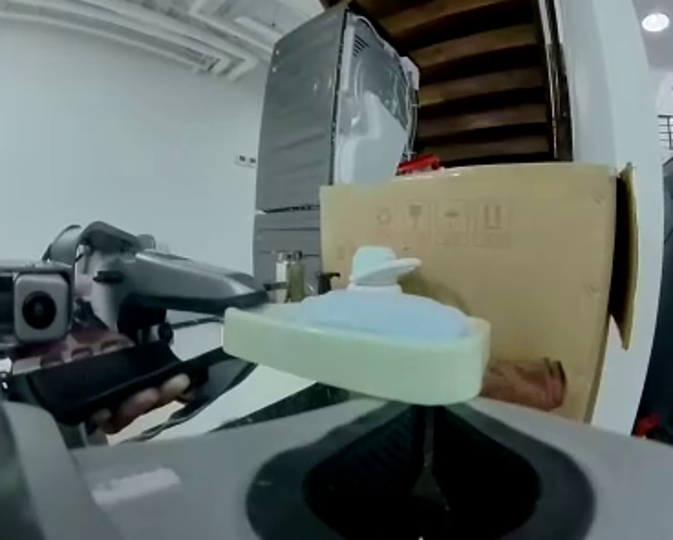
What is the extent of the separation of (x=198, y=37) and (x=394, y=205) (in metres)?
2.503

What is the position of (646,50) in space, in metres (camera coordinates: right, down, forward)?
(0.605, -0.476, 0.234)

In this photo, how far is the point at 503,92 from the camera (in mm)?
1453

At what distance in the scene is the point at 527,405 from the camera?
0.817ft

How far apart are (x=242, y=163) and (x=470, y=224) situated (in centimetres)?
279.9

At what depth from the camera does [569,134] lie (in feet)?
5.210

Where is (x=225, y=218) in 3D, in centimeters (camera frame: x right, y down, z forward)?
(-107.2, -47.4, 269.0)

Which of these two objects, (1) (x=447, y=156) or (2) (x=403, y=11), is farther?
(1) (x=447, y=156)

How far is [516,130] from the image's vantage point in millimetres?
1722

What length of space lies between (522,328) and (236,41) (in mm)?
2852

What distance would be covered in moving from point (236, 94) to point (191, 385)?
314.1 cm

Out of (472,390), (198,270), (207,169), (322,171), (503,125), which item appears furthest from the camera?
(207,169)

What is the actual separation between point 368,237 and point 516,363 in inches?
12.78

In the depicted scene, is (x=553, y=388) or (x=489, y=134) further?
(x=489, y=134)

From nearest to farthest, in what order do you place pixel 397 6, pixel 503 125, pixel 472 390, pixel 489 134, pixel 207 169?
pixel 472 390
pixel 397 6
pixel 503 125
pixel 489 134
pixel 207 169

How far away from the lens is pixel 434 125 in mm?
2047

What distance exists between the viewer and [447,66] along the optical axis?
1523mm

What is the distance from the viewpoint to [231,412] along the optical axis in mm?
328

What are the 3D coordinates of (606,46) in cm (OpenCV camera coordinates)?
(53.5, -49.2, 29.6)

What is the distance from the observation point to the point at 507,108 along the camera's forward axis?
1.602 meters

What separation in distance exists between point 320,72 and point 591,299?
1148mm

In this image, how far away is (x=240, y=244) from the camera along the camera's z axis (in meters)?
2.820

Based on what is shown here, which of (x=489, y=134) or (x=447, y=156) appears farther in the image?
(x=447, y=156)
